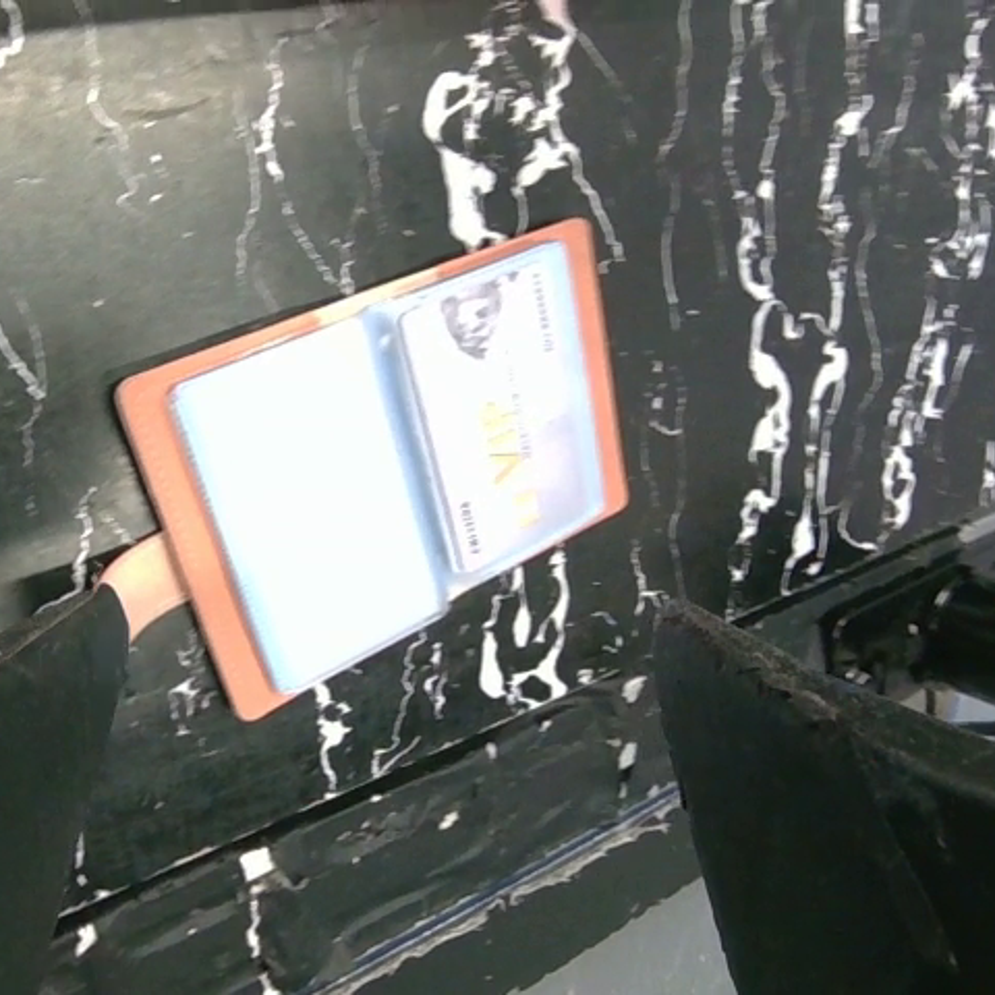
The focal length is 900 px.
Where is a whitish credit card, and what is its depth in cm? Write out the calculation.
Pixel: (494, 367)
Edge pixels: (475, 274), (537, 549)
Span in pixels = √((537 - 475)² + (549 - 274)²) = 282 px
Actual span ≈ 9.3 cm
Distance = focal length · actual span / span in pixels = 900 · 9.3 / 282 = 29.7 cm
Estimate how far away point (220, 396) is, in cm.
23.2
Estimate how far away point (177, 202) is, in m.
0.223
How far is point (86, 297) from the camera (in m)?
0.216
